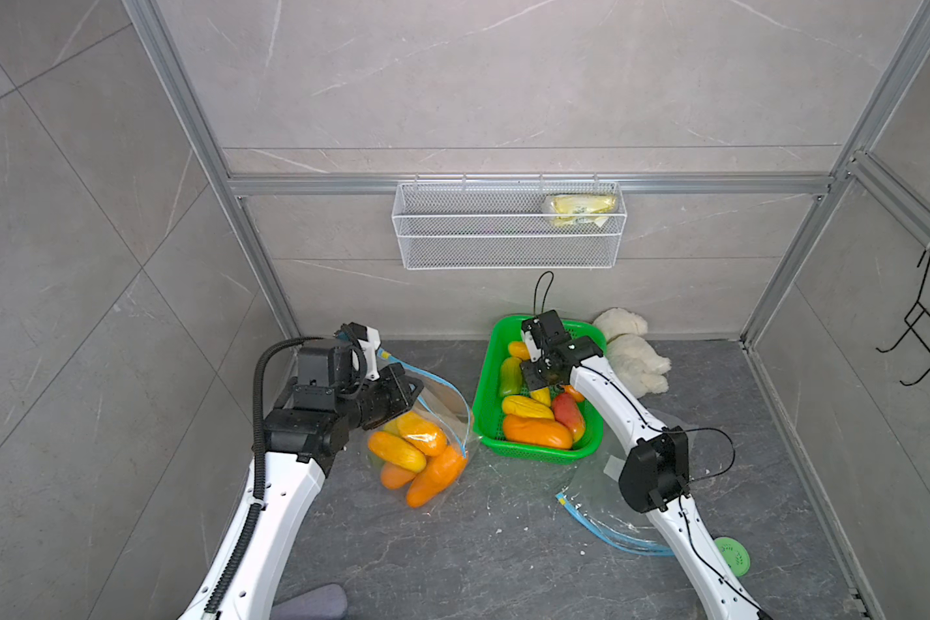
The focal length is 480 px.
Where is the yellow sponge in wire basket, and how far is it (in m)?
(565, 208), 0.869 m
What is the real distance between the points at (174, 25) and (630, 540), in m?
1.143
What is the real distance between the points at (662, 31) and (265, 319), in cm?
99.9
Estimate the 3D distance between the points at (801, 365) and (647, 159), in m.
0.582
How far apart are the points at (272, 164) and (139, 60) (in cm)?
23.1
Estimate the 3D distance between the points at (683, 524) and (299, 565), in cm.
67.6
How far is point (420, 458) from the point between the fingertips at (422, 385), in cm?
18.6
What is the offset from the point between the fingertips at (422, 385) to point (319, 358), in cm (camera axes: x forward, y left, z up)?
-21.2, 8.3, 3.4
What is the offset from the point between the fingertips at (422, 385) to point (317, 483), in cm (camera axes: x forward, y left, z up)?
-25.0, 7.0, -10.1
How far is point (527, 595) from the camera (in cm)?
83.5
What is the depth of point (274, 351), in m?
0.592
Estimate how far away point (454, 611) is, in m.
0.822
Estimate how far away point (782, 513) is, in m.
0.936
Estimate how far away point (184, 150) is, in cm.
85.4
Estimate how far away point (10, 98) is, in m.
0.543
